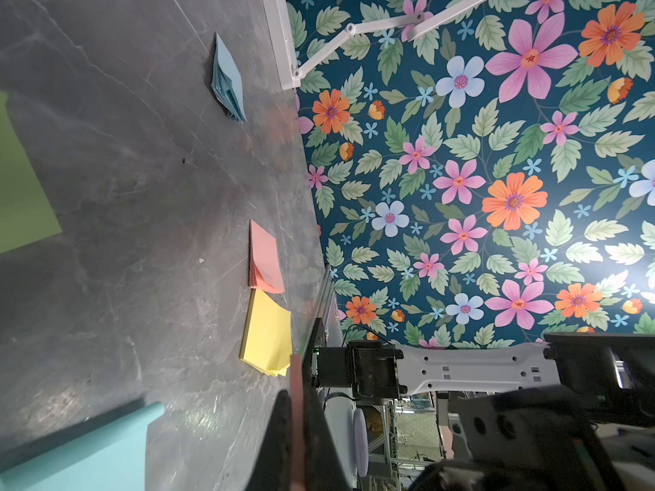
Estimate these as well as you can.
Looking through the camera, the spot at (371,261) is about 777 millimeters away.
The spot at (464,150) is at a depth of 654 millimeters.
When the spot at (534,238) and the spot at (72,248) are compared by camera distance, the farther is the spot at (534,238).
